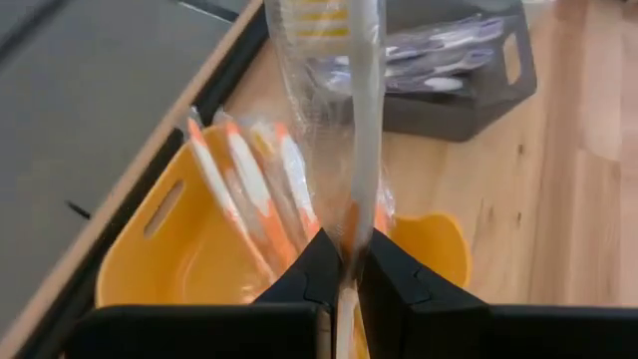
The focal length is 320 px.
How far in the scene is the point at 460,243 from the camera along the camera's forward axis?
0.203 metres

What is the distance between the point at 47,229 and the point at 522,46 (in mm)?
1281

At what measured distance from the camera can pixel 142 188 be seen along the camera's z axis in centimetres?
27.7

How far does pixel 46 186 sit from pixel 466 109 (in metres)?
1.290

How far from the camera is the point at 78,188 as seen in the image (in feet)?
3.445

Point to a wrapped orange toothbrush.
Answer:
(355, 119)

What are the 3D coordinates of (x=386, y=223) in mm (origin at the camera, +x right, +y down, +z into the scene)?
(48, 31, 240)

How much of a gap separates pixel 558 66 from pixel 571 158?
0.124 meters

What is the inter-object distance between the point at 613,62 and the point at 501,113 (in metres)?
0.230

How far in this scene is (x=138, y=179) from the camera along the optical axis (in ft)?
0.908

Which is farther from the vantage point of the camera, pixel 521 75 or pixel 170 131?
pixel 170 131

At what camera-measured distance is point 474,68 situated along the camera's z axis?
12.08 inches

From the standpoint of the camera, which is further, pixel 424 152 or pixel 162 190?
pixel 424 152

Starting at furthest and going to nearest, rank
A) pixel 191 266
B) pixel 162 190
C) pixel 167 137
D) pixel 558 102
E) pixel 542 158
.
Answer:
pixel 558 102 → pixel 542 158 → pixel 167 137 → pixel 191 266 → pixel 162 190

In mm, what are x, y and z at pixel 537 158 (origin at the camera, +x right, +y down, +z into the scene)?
(220, -25, 325)

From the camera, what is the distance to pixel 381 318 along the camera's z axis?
0.072 m

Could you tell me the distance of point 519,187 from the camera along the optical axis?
310 millimetres

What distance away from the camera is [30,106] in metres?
1.159
